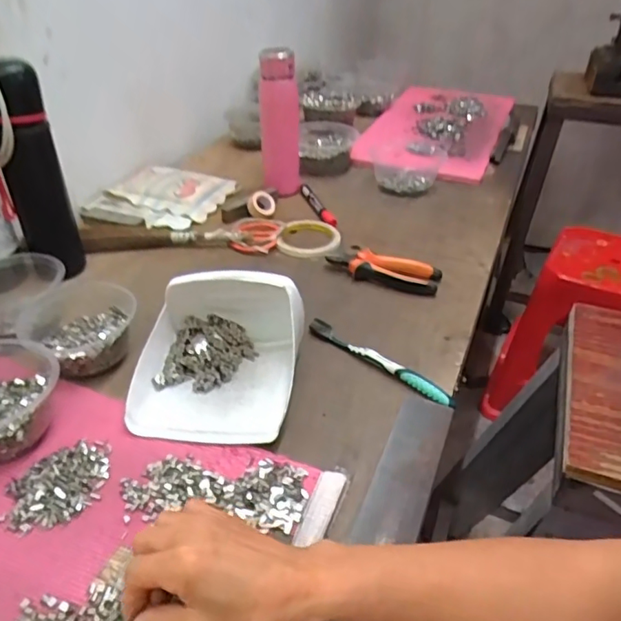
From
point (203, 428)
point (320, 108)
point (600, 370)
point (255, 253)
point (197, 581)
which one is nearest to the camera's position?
point (197, 581)

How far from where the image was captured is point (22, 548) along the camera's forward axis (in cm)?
40.4

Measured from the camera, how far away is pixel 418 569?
13.57 inches

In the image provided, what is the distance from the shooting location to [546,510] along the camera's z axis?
1.900 feet

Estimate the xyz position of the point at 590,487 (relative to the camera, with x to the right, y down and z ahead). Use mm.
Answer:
(273, 172, 534)

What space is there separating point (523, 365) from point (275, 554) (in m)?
1.181

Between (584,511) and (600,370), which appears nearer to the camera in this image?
(584,511)

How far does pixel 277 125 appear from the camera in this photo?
34.80 inches

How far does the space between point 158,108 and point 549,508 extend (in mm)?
906

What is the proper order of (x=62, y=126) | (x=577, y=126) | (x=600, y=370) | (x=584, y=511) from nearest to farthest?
(x=584, y=511) → (x=600, y=370) → (x=62, y=126) → (x=577, y=126)

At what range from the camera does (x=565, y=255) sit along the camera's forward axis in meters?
1.292

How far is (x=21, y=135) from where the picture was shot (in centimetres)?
60.8

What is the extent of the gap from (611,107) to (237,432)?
4.439ft

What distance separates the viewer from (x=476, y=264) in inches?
29.68

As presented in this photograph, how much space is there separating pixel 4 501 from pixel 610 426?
1.871 feet

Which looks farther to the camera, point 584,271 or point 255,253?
point 584,271

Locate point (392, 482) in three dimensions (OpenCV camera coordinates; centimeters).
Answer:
(6.9, 14.7, 46.5)

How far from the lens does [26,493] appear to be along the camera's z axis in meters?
0.435

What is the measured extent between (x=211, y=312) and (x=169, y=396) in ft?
0.382

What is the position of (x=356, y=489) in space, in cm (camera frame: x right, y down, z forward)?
(3.9, 15.2, 46.4)

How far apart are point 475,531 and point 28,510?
0.954 meters

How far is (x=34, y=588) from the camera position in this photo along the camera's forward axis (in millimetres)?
380

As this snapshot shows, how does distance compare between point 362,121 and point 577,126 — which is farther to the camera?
point 577,126
